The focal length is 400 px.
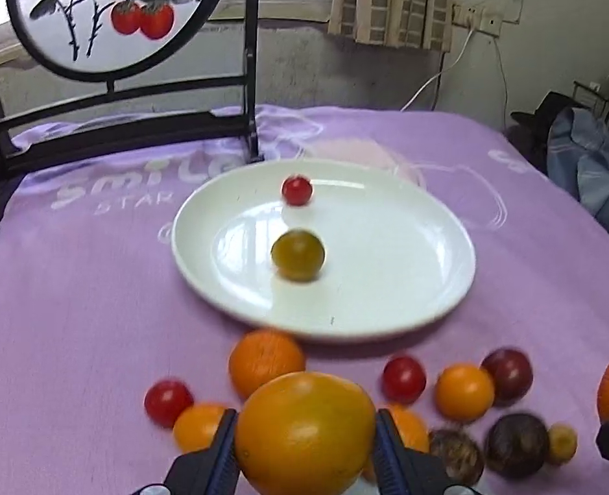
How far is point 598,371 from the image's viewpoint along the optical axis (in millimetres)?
259

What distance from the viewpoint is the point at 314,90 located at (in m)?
1.129

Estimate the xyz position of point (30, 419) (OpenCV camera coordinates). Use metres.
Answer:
(-0.183, 0.104, 0.200)

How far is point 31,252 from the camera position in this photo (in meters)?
0.332

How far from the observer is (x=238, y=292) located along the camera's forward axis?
0.299m

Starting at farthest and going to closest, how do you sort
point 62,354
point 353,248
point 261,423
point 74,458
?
point 353,248, point 62,354, point 74,458, point 261,423

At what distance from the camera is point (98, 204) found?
394 mm

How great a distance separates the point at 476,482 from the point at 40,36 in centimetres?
62.5

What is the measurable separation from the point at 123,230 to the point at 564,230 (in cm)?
50.2

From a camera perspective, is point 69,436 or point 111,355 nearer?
point 69,436

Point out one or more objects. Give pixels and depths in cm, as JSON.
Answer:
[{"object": "small red cherry tomato", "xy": [297, 189], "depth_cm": 39.7}, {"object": "mandarin", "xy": [266, 360], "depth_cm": 21.8}, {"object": "dark plum", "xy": [508, 374], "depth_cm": 22.5}, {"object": "green-yellow tomato", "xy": [297, 254], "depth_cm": 30.6}, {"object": "smooth orange tomato", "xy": [305, 438], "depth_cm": 8.8}, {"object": "white oval plate", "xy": [377, 311], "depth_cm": 29.2}]

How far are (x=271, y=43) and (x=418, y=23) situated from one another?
39.5 cm

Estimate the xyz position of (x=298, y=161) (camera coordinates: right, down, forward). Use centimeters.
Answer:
(-0.6, -9.6, 43.4)

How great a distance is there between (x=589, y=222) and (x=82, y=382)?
615 millimetres

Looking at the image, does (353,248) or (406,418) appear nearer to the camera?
(406,418)

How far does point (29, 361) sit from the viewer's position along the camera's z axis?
0.774 ft

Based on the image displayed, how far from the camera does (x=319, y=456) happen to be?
8.7 cm

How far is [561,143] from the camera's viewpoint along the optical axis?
99.0 cm
